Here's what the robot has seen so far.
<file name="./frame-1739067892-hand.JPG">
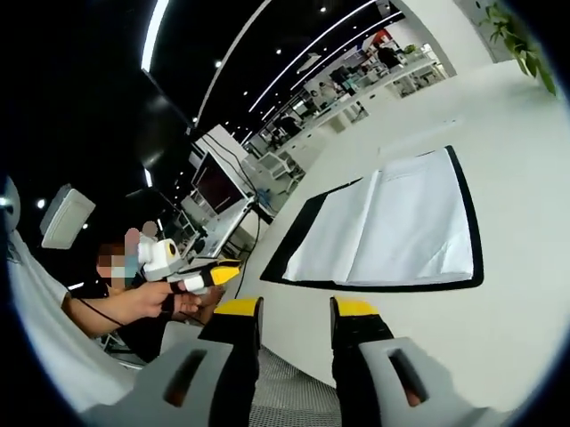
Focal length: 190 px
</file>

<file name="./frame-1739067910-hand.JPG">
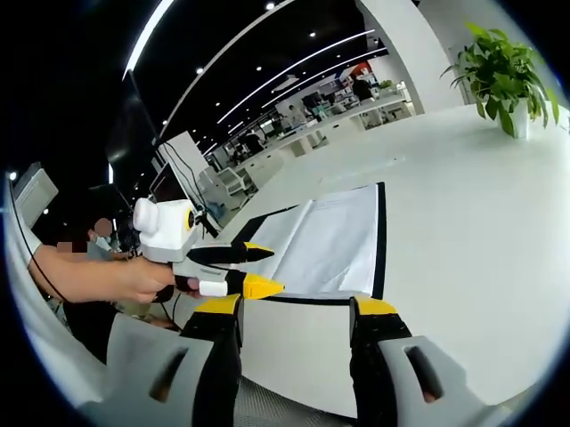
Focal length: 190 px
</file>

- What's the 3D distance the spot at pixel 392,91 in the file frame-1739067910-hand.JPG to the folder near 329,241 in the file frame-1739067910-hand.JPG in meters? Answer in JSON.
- {"result_m": 4.838}
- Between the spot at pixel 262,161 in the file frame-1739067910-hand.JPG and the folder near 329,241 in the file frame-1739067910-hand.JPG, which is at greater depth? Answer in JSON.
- {"result": "spot at pixel 262,161 in the file frame-1739067910-hand.JPG"}
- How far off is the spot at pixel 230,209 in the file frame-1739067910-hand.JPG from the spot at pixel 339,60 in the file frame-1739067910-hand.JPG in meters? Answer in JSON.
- {"result_m": 5.876}
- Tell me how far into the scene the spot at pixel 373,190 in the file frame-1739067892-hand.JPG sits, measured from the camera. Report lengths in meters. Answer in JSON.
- {"result_m": 0.385}
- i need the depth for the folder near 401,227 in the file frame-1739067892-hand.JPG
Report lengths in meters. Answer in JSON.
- {"result_m": 0.259}
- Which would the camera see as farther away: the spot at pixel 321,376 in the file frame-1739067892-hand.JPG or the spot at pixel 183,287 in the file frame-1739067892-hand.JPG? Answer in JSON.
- {"result": "spot at pixel 183,287 in the file frame-1739067892-hand.JPG"}
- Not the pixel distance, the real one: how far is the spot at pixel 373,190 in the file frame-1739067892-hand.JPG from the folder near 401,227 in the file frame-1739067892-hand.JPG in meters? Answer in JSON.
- {"result_m": 0.147}
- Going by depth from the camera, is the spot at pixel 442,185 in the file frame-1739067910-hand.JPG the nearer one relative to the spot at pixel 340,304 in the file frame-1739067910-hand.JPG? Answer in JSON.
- {"result": false}
